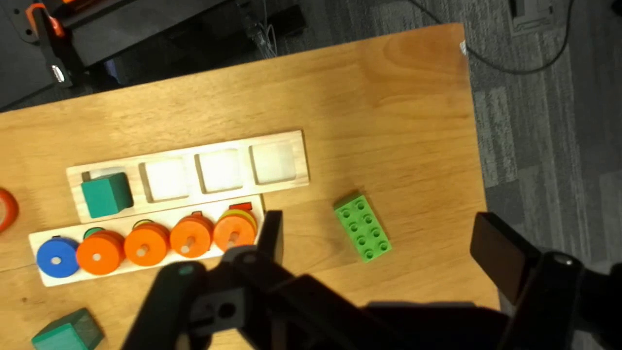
Distance (the tabletop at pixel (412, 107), the wooden pallet at pixel (219, 169)) = 8 inches
the tabletop z-depth = 14 inches
the studded brick long side = 3 inches
